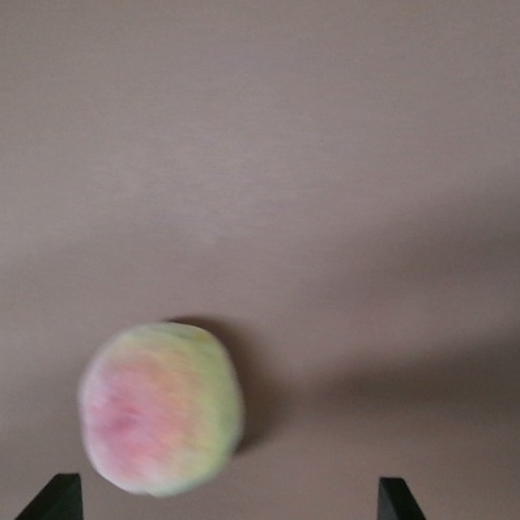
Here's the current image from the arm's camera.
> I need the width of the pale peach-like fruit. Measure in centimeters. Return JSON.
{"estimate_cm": 7.2}
